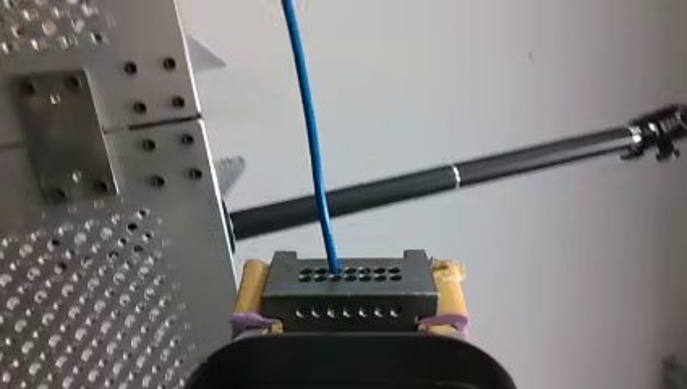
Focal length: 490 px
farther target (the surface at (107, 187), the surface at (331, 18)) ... The surface at (331, 18)
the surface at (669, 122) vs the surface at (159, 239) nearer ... The surface at (159, 239)
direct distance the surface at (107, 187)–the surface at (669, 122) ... 24 in
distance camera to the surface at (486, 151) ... 49 in
